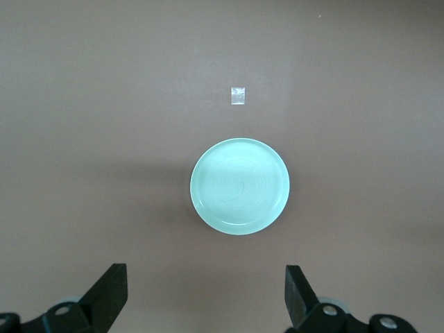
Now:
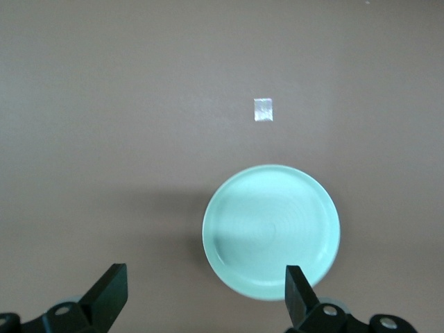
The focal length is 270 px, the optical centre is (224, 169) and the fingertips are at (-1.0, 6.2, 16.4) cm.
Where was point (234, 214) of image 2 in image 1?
[213, 175]
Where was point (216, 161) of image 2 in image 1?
[201, 134]
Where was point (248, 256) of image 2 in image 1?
[225, 205]
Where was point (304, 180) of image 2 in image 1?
[266, 150]
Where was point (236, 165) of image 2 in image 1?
[216, 137]
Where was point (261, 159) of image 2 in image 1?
[235, 133]
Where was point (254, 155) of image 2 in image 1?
[230, 130]
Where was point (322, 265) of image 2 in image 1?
[276, 211]
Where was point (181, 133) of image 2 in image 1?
[175, 111]
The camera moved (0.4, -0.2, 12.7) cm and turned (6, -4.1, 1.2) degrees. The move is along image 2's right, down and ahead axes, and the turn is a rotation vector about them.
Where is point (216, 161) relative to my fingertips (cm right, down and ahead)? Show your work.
Match in image 1: (201, 134)
Lens distortion: small
Corrected for the turn = (201, 134) rotated by (-6, 4.1, -1.2) degrees = (220, 163)
Disparity in x = 220 - 216 = 4 px, too small to triangulate
Depth by eye: about 36.9 cm
Right of the camera = (x - centre x) * depth / focal length = (216 - 224) * 36.9 / 270 = -1.1 cm
Down from the camera = (y - centre y) * depth / focal length = (161 - 169) * 36.9 / 270 = -1.1 cm
Offset = (right, down, depth) - fingertips = (-1.1, -1.1, 36.9) - (-1.0, 6.2, 16.4) = (-0.1, -7.3, 20.5) cm
Is that point where the fingertips would close? no
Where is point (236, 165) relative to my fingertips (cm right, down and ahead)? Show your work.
Match in image 1: (216, 137)
Lens distortion: small
Corrected for the turn = (216, 137) rotated by (-6, 4.1, -1.2) degrees = (235, 165)
Disparity in x = 235 - 236 = -1 px, too small to triangulate
Depth by eye: about 36.9 cm
Right of the camera = (x - centre x) * depth / focal length = (236 - 224) * 36.9 / 270 = 1.6 cm
Down from the camera = (y - centre y) * depth / focal length = (165 - 169) * 36.9 / 270 = -0.5 cm
Offset = (right, down, depth) - fingertips = (1.6, -0.5, 36.9) - (-1.0, 6.2, 16.4) = (2.6, -6.7, 20.5) cm
Is that point where the fingertips would close? no
